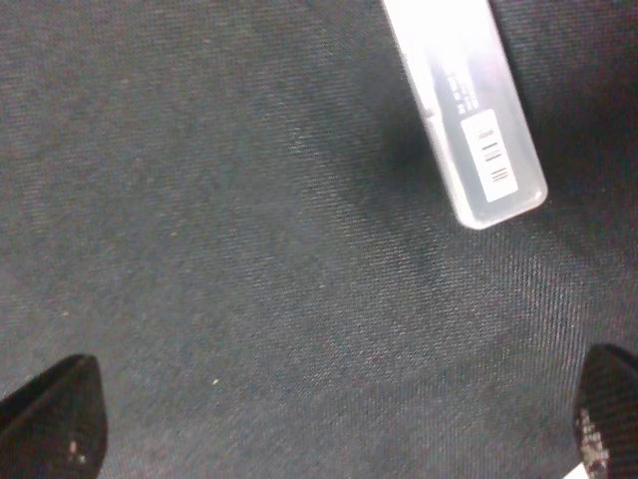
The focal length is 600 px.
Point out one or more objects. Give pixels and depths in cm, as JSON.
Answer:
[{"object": "case", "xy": [465, 111], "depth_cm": 23.4}]

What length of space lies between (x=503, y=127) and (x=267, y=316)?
0.405ft

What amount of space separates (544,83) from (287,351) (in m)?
0.153

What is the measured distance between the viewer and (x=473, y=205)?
0.801 feet

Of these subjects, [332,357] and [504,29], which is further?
[332,357]

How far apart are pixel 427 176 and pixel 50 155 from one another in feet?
0.489

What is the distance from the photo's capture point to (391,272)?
10.14 inches

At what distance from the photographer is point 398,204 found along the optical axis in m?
0.251

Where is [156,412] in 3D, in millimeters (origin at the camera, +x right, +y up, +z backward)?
(-74, -74, -266)

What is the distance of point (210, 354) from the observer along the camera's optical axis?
26.1 cm

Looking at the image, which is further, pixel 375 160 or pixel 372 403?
pixel 372 403

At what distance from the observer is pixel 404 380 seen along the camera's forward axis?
27.0 cm

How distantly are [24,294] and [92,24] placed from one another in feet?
0.363

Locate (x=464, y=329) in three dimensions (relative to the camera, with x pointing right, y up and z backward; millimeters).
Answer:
(61, -38, -266)

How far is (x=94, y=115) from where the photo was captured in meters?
0.234

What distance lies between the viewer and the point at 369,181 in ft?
0.812

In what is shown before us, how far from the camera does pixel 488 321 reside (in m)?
0.266
